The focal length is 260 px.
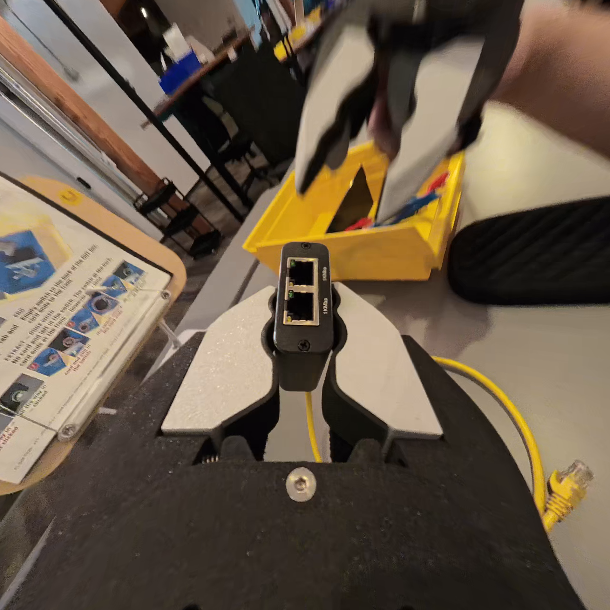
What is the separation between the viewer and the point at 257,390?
0.072 m

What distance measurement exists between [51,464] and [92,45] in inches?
79.85

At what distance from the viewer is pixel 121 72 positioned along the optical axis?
163.18 inches

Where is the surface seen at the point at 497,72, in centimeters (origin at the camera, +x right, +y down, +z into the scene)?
(9.3, -11.2, 12.3)

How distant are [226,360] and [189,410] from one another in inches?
0.74

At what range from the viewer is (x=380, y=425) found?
64 mm

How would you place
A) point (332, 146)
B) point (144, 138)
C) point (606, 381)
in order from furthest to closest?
point (144, 138), point (606, 381), point (332, 146)

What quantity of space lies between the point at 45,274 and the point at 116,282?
0.071 m

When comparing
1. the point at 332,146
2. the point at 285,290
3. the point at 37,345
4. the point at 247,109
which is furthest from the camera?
the point at 247,109

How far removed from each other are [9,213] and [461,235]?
1.846 ft

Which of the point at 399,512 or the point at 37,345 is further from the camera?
the point at 37,345

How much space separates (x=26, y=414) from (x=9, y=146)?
4260 mm

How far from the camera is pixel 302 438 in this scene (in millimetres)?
297

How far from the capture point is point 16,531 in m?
1.674

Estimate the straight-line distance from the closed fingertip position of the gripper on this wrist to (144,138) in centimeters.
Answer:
574.2

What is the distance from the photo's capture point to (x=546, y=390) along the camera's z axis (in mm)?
215

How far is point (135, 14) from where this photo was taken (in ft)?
15.872

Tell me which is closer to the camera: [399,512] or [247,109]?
[399,512]

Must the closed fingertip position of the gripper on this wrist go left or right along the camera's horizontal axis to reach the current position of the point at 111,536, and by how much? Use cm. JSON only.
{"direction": "left", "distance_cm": 3.1}

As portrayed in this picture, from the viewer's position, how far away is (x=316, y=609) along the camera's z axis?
3.6cm

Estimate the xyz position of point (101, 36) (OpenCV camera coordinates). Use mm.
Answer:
(-3136, -4146, 3950)

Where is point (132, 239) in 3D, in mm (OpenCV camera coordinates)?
(-262, -101, 390)

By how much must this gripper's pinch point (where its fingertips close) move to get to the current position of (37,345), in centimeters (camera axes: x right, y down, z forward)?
(-31.5, 5.7, 15.9)

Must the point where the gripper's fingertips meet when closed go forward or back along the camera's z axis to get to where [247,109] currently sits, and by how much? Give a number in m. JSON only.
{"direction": "forward", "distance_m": 1.075}

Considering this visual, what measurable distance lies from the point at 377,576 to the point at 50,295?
1.427 feet

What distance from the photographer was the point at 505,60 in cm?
12.3

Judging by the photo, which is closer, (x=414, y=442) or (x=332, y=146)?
(x=414, y=442)
